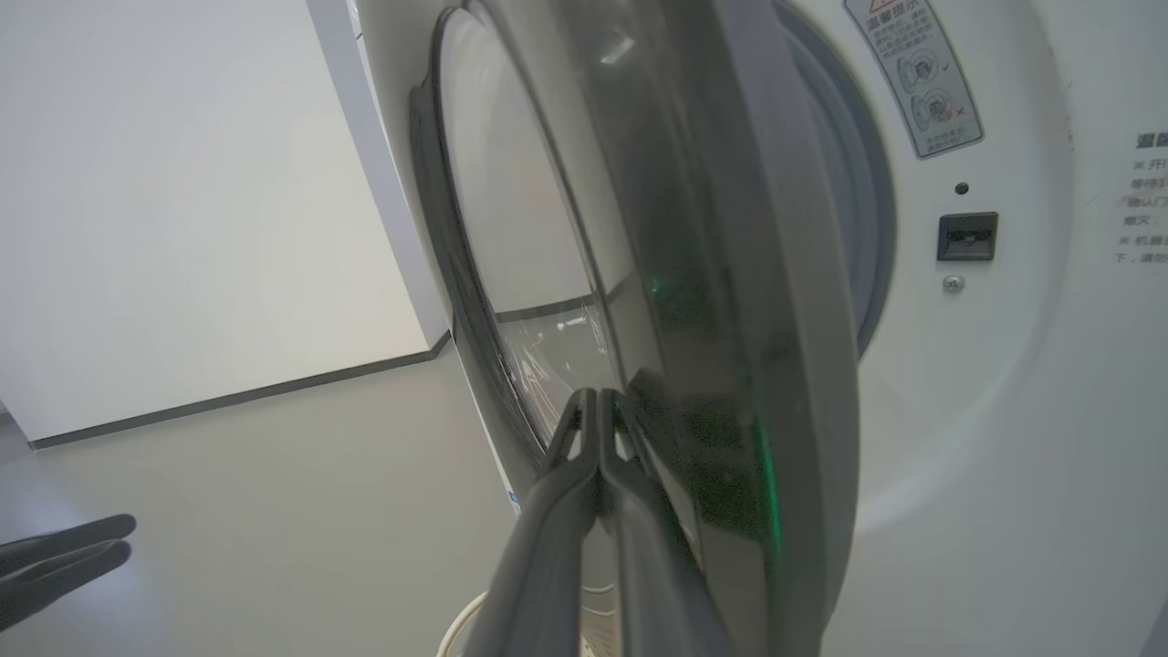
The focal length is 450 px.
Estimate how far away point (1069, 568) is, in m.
0.190
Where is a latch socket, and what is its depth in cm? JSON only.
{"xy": [968, 235], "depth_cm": 18.5}
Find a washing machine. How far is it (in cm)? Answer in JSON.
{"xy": [1005, 392], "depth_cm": 19.0}
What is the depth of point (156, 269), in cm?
132.7
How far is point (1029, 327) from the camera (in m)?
0.177
